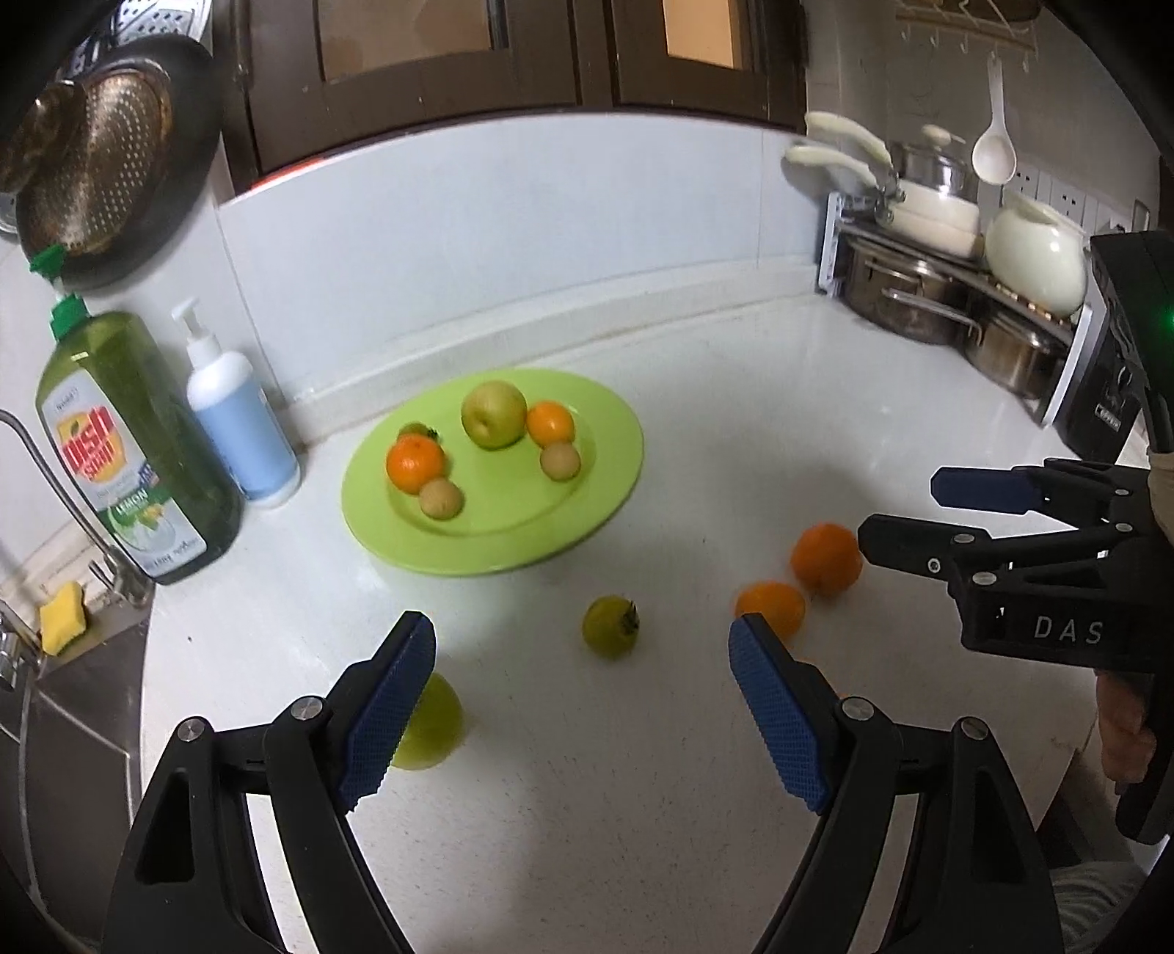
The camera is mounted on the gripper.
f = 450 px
Query: With the camera as the reference point, is the green plate at column 519, row 518 farther or closer than the green round fruit at column 434, row 730?
Options: farther | closer
Result: farther
Query: Given a maximum jaw aperture of 7 cm, is the green apple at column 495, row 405 too wide to be grasped between the jaws?
Options: Yes | No
Result: No
Query: Answer farther or closer: relative to the camera, which way must the green round fruit at column 434, row 730 move to reach the green apple?
Options: closer | farther
Result: farther
Query: Picture-wise, does getting the green round fruit at column 434, row 730 to the green apple require moving it down or up?
Options: down | up
Result: up
Query: Starting from the green plate at column 519, row 518, which way in the image do you go to reach the green round fruit at column 434, row 730: up or down?
Options: down | up
Result: down
